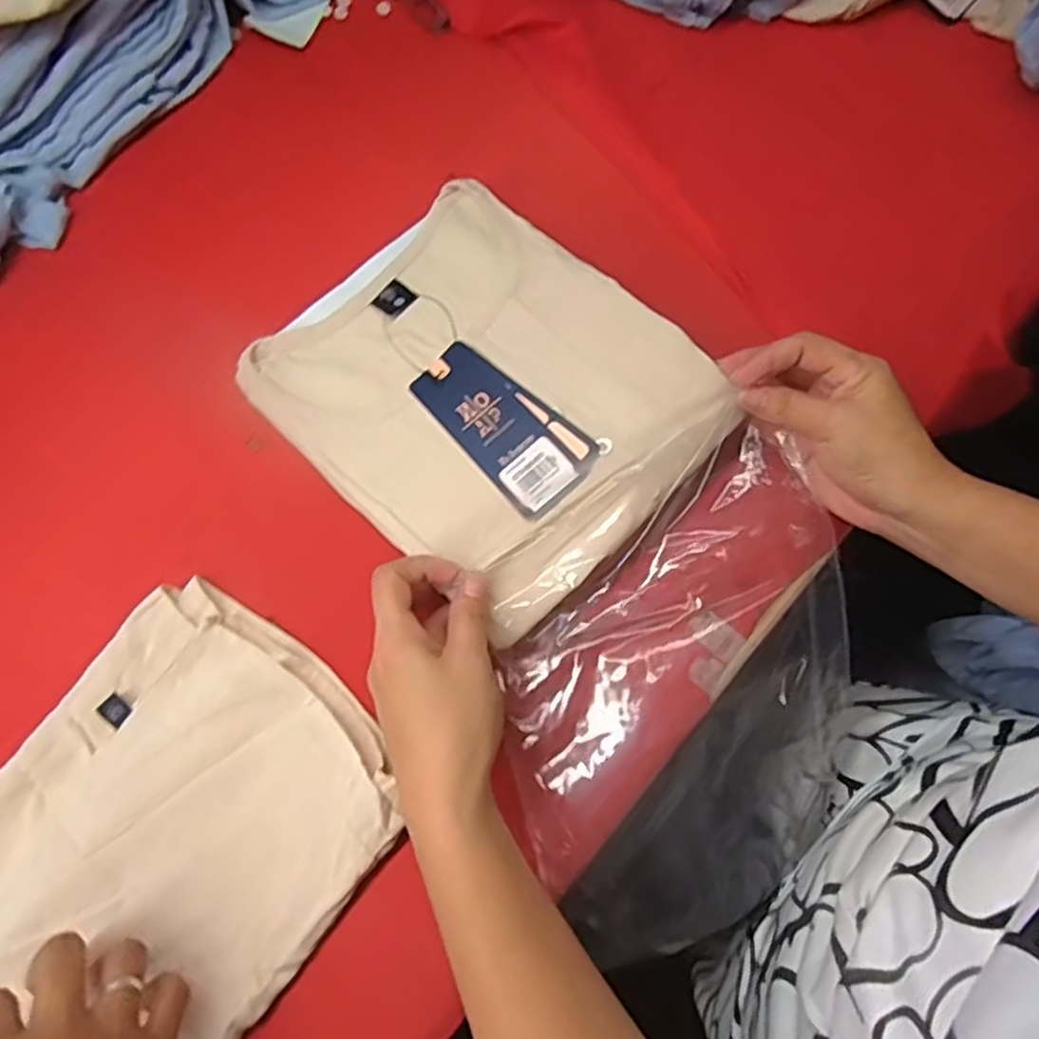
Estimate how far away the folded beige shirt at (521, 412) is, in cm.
42.7
